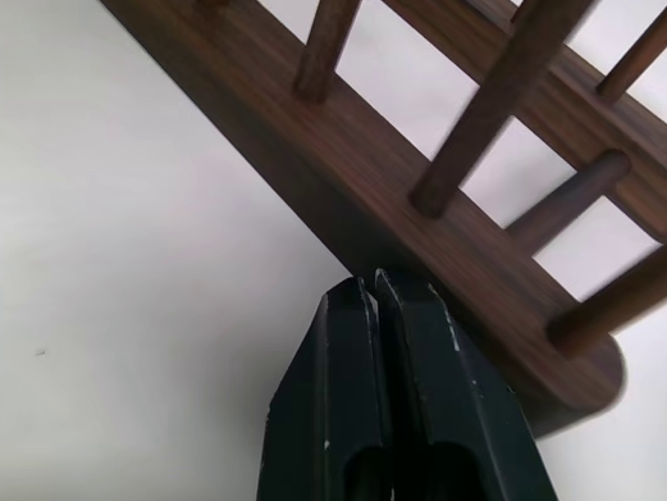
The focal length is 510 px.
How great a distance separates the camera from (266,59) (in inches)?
4.57

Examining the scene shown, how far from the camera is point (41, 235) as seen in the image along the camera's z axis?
96mm

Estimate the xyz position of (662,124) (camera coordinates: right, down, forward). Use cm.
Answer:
(10.9, -4.1, 16.8)

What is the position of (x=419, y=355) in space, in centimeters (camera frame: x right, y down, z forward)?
(1.1, 1.4, 6.6)

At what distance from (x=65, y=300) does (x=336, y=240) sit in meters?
0.05

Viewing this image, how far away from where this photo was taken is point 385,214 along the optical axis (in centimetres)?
9.7

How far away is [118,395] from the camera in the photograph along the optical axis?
8.4 cm

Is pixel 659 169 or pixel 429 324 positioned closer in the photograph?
pixel 429 324

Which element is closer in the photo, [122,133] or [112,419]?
[112,419]

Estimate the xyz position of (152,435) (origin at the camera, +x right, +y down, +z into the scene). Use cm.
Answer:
(-3.0, 3.1, 8.2)

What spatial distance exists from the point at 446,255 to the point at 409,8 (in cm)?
13.3

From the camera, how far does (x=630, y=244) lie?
161 mm

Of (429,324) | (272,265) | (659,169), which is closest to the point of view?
(429,324)

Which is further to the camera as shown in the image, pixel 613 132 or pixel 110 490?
pixel 613 132

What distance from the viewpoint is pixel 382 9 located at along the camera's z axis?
0.628 feet

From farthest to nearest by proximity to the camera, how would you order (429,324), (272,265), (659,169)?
(659,169)
(272,265)
(429,324)

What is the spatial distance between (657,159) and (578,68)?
39 millimetres

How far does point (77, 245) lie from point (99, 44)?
2.40 inches

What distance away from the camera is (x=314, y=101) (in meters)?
0.11

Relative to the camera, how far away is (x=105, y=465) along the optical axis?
0.08 meters

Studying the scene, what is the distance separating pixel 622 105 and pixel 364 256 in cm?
11.8

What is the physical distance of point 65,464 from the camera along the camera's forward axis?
0.08 m

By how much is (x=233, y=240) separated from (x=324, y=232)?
20mm
